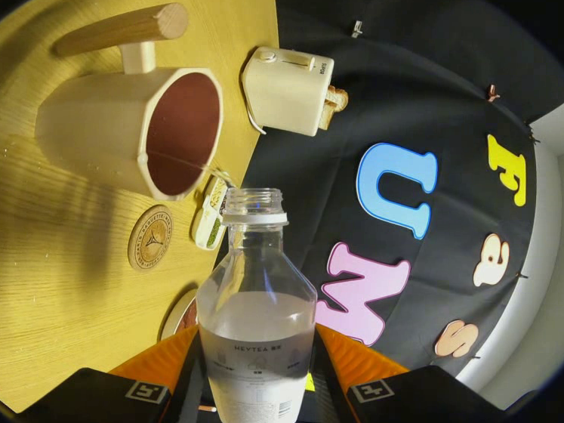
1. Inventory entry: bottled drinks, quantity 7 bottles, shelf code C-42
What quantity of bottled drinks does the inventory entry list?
7 bottles
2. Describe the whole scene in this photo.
A gripper with black and orange fingers holds a clear plastic bottle over a light wooden table. On the table are a large pale mug with a wooden handle, a small cream toaster with toast in it, a round wooden coaster and a small toy vehicle. Behind them, colorful letters are attached to a dark backdrop.
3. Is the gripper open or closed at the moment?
Closed around something
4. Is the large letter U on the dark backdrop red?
No, the letter U is blue.
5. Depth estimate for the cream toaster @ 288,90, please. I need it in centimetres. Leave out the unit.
40.7
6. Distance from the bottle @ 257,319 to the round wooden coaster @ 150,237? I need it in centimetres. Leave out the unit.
20.3
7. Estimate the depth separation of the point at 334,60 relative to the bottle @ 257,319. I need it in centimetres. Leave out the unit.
72.2
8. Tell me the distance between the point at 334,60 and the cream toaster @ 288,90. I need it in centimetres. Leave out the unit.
64.4
